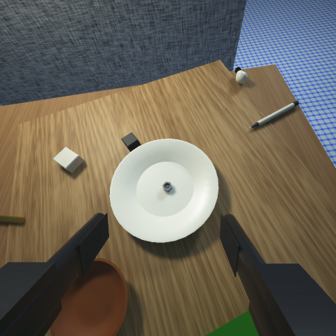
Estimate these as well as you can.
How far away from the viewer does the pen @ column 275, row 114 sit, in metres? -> 0.285 m
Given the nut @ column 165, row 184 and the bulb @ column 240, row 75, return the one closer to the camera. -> the nut
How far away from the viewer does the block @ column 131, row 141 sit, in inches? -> 11.3 in
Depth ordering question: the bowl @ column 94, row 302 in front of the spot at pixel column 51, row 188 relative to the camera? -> yes
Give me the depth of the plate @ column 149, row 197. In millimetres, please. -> 258 mm
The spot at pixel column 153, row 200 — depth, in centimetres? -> 25.5 cm
